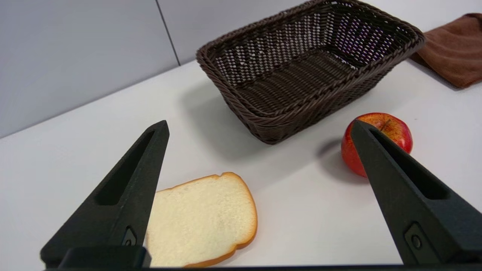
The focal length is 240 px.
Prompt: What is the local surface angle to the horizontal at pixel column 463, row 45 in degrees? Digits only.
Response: 6

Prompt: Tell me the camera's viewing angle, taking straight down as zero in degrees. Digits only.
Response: 40

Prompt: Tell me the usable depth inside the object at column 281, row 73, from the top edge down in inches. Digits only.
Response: 4

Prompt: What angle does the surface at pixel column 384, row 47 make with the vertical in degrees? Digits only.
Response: 8

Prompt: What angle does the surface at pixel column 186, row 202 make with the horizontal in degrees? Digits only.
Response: 1

